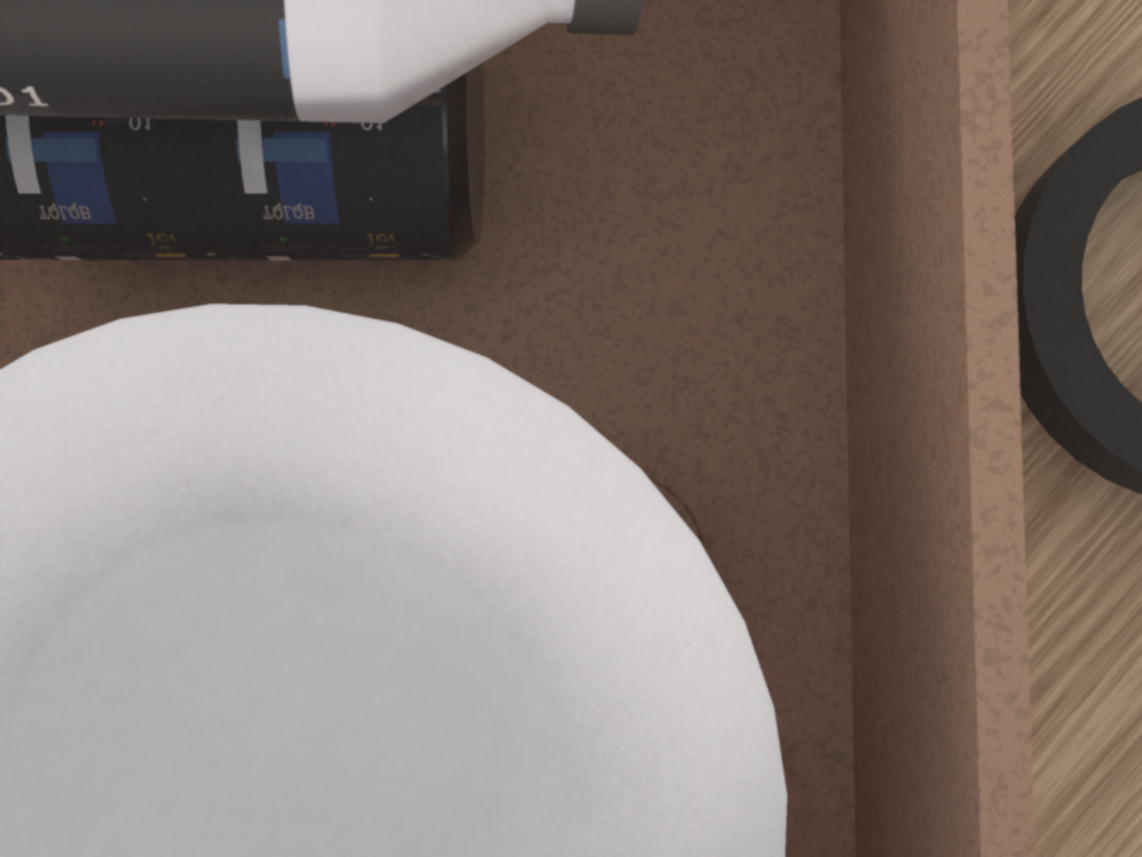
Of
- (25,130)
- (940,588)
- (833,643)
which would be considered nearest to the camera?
(940,588)

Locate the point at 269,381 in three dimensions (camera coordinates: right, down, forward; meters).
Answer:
(-0.054, -0.008, 0.258)

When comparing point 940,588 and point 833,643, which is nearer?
point 940,588

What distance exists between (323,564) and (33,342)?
14.8 centimetres

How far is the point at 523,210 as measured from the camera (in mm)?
378

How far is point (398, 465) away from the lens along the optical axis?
10.31 inches

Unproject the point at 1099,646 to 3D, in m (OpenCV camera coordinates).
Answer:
(0.135, 0.055, 0.368)

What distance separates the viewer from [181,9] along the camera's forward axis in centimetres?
25.4

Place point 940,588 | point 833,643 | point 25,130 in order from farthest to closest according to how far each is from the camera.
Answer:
point 833,643, point 25,130, point 940,588

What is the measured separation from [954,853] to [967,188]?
12.0cm

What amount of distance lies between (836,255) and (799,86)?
46 millimetres

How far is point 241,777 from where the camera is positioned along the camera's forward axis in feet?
0.914

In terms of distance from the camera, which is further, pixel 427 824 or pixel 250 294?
pixel 250 294

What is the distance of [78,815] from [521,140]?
0.199 m

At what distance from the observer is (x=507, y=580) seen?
0.877 feet

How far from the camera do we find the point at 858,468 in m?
0.356

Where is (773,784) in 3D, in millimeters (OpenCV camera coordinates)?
(36, 64, 260)

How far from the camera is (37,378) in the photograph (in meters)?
0.257

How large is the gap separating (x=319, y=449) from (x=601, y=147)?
0.495 feet

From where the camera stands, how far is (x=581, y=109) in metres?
0.381

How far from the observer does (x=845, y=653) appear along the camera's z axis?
1.198ft

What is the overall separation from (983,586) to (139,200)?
0.200m
